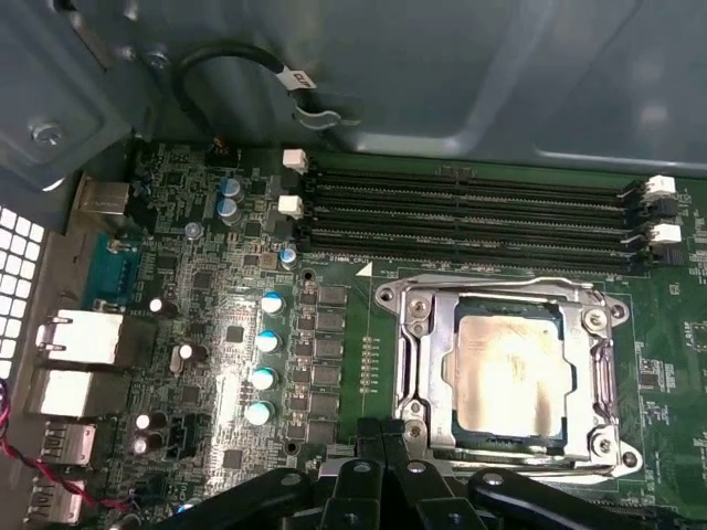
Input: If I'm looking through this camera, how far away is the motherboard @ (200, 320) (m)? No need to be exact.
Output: 0.17 meters
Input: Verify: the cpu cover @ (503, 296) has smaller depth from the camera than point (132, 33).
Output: No
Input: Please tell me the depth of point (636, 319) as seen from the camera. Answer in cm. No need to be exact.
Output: 18 centimeters
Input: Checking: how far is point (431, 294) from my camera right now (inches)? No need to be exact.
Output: 7 inches
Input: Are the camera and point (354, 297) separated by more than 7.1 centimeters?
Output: Yes
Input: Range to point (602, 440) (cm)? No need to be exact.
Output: 16 centimeters
